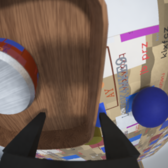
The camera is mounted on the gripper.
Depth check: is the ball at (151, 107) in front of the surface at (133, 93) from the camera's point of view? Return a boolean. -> true
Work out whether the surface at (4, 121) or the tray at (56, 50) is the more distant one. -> The surface at (4, 121).
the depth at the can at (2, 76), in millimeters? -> The camera is 85 mm from the can at (2, 76).
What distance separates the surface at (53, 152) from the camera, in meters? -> Maybe 0.313 m.
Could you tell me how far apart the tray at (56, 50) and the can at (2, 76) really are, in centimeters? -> 6.0 cm or so.
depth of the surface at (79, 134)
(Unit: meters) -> Somewhere near 0.204 m.
